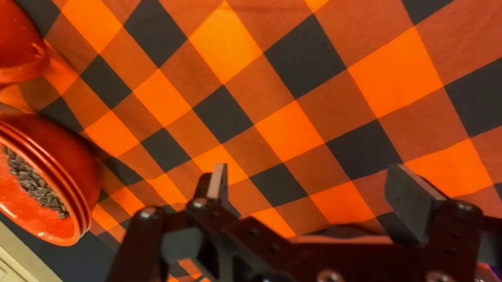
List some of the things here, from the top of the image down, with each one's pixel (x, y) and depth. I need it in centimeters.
- orange bowl: [24, 56], 23.8 cm
- checkered tablecloth: [308, 105], 20.1 cm
- orange bowl: [60, 157], 26.6 cm

